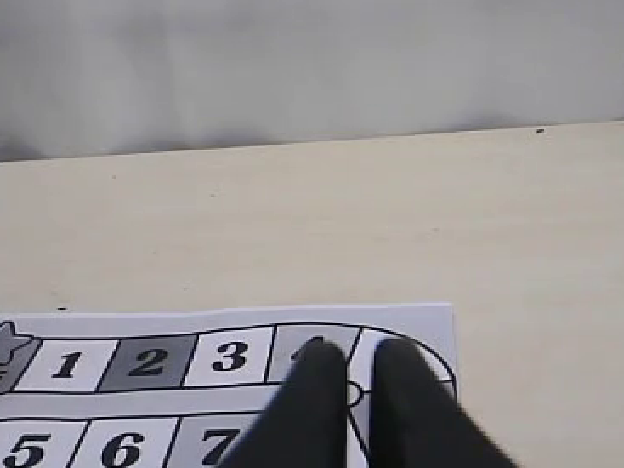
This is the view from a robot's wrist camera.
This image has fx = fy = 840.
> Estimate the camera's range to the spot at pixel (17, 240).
Approximately 0.610 meters.
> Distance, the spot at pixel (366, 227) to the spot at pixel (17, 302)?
Approximately 0.232 meters.
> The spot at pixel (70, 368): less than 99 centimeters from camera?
Yes.
